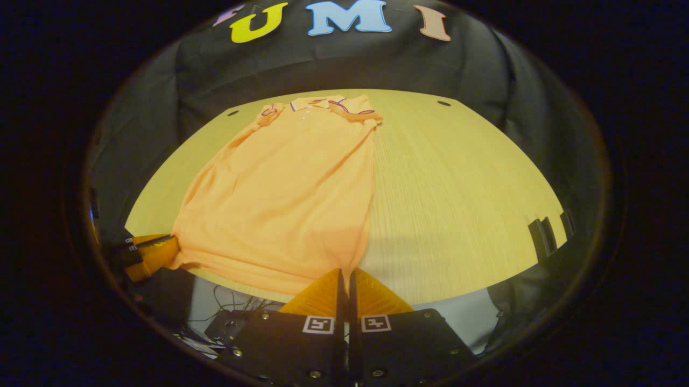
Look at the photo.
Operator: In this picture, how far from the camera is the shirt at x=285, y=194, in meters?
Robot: 0.206 m
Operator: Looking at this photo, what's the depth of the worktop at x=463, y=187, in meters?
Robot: 0.202 m
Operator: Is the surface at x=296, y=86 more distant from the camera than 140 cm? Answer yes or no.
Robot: No
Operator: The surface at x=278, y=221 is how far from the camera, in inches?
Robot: 7.2 in
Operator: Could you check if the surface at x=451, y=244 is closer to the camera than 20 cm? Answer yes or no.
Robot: Yes
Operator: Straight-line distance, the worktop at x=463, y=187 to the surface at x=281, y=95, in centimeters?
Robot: 80.8 cm
